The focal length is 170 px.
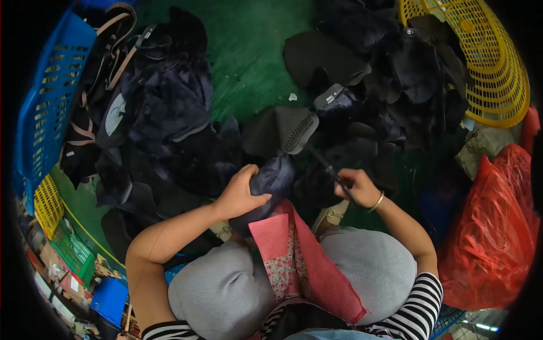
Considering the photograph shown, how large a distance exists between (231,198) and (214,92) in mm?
288

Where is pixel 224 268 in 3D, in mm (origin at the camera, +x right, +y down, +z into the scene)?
(-83, 143, 225)

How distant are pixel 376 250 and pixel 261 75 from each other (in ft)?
1.45

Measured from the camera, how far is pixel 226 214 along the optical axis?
28.1 cm

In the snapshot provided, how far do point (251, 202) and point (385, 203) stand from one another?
269 millimetres

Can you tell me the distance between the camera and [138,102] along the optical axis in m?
0.25

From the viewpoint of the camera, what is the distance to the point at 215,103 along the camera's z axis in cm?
40.9

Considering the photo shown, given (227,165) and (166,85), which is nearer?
(166,85)

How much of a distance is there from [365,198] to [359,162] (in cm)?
23.6

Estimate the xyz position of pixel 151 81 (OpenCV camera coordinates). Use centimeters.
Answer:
(-28.0, -20.1, 26.4)

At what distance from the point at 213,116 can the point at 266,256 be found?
1.193ft

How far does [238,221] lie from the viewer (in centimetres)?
35.2

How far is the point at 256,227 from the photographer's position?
334 millimetres

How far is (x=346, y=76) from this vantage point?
1.072 ft

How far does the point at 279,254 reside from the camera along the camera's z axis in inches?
12.27

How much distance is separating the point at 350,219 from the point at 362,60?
60.5cm

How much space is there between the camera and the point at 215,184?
1.349 feet

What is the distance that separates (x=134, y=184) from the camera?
1.463 feet

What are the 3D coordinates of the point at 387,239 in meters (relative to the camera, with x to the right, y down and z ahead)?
(0.163, 0.100, 0.211)

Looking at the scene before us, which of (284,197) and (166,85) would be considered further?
(284,197)
